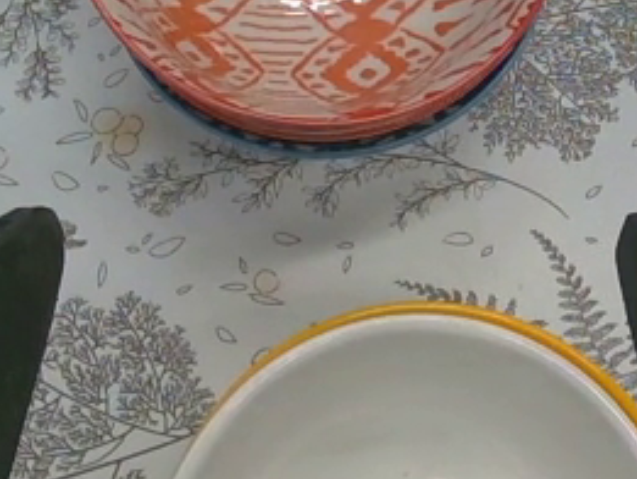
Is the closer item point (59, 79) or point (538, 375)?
point (538, 375)

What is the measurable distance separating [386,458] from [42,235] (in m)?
0.138

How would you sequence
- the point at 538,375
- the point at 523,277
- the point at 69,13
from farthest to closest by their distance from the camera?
the point at 69,13, the point at 523,277, the point at 538,375

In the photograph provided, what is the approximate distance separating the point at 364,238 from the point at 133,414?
8.4 centimetres

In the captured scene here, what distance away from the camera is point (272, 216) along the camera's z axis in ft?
0.959

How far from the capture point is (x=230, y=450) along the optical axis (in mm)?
216

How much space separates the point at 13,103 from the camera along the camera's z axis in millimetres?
304

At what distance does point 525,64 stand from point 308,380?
133 millimetres

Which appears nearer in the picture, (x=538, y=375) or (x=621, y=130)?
(x=538, y=375)

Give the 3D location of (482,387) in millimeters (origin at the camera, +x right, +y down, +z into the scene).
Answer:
(39, 34, 231)

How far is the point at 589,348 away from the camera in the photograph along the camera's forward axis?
0.280 meters

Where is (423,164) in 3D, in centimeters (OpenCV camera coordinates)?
(3.2, -2.3, 29.2)

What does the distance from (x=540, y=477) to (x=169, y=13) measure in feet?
0.489

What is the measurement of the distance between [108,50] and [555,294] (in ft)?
0.520

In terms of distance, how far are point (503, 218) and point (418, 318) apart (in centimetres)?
8.1

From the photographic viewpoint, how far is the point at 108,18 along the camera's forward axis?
20.9 cm

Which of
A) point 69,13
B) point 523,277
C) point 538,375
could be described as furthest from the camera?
point 69,13

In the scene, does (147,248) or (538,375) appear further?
(147,248)

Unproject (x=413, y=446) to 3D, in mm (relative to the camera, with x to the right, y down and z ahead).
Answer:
(25, 53, 255)

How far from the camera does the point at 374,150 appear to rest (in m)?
0.235

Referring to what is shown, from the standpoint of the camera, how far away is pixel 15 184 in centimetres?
29.9

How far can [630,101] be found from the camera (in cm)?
29.2

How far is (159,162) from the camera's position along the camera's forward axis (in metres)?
0.297
